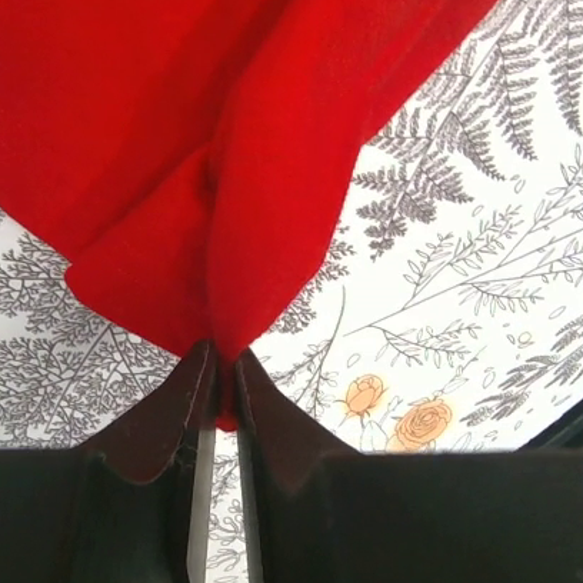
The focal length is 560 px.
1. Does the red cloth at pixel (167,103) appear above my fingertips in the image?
yes
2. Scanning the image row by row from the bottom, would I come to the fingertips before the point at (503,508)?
no
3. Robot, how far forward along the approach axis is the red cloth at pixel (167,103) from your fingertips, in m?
0.053 meters
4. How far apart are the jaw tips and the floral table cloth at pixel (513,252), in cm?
12.9 centimeters
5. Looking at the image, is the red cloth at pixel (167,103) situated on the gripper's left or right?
left
